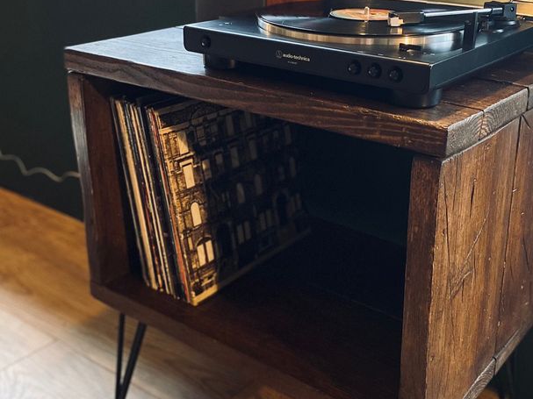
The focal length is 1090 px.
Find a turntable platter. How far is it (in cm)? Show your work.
Position in the image: (355, 26)
Edges: (257, 16), (461, 37)
Apparent span = √((461 - 257)² + (37 - 16)²) = 205 px
True span ≈ 26.7 cm
Depth = focal length × true span / apparent span = 1090 × 26.7 / 205 = 142.0 cm
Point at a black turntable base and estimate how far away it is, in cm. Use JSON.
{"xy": [370, 42], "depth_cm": 137.7}
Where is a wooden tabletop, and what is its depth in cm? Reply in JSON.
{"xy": [327, 104], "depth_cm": 133.4}
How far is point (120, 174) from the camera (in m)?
1.682
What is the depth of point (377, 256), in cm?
181.3
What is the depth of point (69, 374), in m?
2.010
